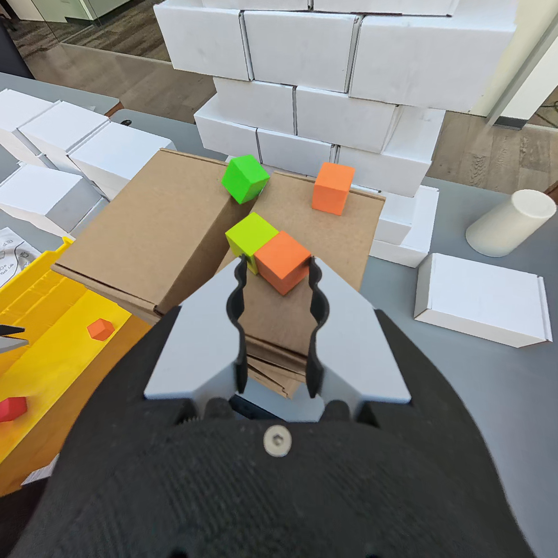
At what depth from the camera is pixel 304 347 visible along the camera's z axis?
14.7 cm

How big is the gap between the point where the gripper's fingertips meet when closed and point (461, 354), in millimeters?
387

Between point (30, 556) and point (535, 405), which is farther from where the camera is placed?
point (535, 405)

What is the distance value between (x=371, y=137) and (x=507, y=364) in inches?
15.48

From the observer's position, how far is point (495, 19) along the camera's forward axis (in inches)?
6.56

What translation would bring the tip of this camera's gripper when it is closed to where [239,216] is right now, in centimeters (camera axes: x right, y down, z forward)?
(-3.8, -4.6, 7.1)

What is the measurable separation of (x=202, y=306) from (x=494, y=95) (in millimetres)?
2591

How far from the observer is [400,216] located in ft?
1.195

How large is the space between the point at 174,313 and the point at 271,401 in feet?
1.070

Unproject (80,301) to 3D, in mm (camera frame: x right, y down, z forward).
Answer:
(-387, 43, 457)

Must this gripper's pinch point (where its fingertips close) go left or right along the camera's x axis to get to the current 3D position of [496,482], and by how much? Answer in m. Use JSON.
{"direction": "right", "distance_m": 0.044}

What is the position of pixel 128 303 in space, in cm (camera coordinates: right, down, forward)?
(-11.3, 1.8, 17.6)

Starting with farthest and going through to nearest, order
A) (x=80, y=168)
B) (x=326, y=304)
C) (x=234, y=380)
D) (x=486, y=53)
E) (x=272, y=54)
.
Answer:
(x=80, y=168), (x=272, y=54), (x=486, y=53), (x=326, y=304), (x=234, y=380)

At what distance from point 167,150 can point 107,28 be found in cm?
464.4

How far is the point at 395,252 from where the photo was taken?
42.1 cm

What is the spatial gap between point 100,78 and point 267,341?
11.812 feet

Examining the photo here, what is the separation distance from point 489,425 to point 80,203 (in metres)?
0.792

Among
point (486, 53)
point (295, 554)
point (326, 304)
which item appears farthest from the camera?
point (486, 53)

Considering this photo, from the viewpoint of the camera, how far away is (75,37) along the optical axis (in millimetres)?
2969

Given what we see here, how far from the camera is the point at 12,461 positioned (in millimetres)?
276

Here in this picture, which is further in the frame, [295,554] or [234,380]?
[234,380]

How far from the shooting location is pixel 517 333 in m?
0.332

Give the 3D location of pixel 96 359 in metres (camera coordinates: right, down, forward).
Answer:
(-0.243, 0.108, 0.312)

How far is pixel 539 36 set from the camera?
1.385 meters

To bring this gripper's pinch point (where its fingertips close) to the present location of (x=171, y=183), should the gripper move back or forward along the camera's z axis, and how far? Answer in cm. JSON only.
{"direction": "forward", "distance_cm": 6.7}

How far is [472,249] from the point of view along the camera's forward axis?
0.451 metres

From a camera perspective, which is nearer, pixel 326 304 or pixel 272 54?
pixel 326 304
